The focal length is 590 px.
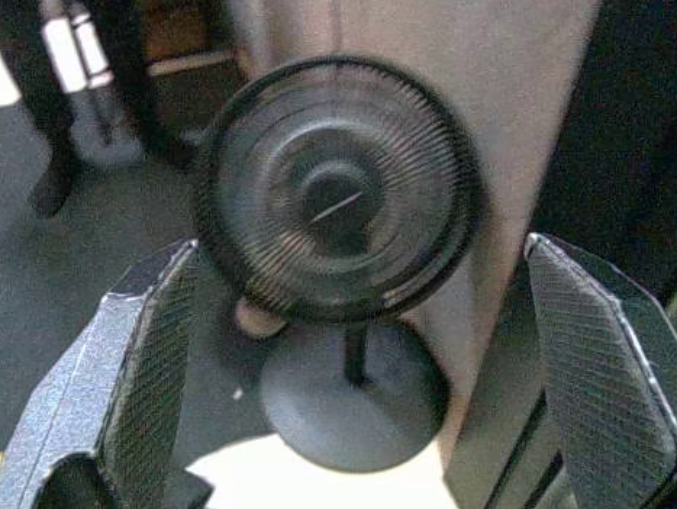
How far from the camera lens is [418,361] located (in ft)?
3.401

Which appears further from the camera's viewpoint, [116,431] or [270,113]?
[270,113]

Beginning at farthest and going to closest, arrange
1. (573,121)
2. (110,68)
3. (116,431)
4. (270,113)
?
(110,68)
(270,113)
(573,121)
(116,431)

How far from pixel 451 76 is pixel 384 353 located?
529mm

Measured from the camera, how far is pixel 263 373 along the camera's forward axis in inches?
39.83

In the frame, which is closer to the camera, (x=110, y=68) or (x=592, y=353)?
(x=592, y=353)

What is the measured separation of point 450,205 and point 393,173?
78 millimetres

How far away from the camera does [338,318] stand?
2.428ft

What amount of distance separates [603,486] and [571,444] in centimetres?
1.2

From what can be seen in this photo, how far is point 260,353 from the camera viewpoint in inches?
41.22

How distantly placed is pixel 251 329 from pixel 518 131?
64.0cm

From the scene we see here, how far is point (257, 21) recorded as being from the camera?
127.6 centimetres

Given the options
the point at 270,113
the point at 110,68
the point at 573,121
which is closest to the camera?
the point at 573,121

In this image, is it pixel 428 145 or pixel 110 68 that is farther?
pixel 110 68

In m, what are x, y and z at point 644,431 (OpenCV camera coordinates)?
(0.038, 0.022, 0.075)

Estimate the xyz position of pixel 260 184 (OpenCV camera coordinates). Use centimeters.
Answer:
(-9.4, -8.2, 69.0)

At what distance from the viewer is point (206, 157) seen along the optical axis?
0.667 m

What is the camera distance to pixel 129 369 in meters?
0.075

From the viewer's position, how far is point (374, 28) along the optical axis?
0.811 m

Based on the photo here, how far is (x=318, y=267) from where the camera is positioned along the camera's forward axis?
739 mm

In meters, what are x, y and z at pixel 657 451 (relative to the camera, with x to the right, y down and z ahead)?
(0.038, 0.024, 0.072)

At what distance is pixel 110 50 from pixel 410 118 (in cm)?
81.0
